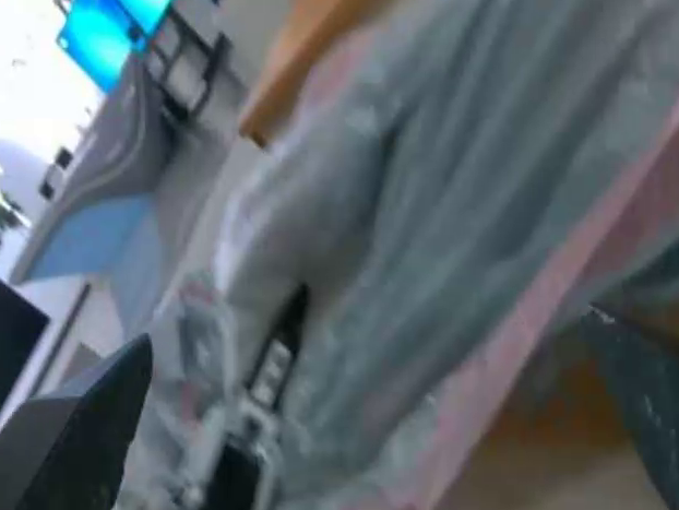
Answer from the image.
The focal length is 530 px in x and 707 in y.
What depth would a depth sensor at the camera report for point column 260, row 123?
Roughly 53.4 cm.
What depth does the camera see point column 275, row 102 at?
About 51.2 cm.
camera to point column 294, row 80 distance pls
Around 49.1 cm.
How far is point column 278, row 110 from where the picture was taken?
That's 51.7 cm.
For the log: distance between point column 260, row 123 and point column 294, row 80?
Straight line: 6.2 cm.
